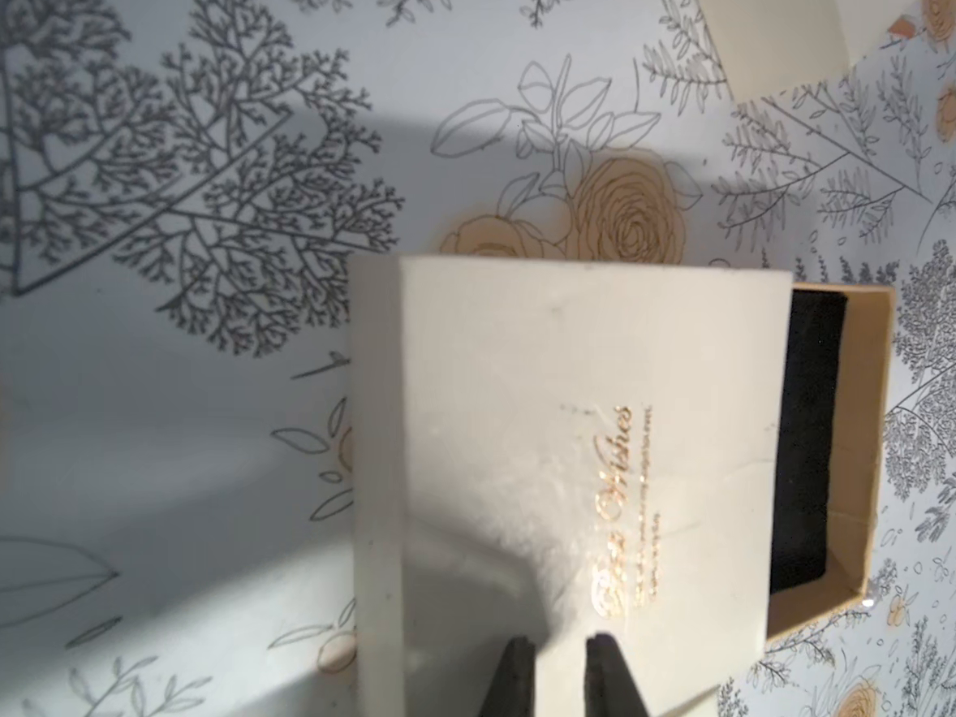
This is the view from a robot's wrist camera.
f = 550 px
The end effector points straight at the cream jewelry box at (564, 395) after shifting 0.1 inches to the right and 1.5 inches up.
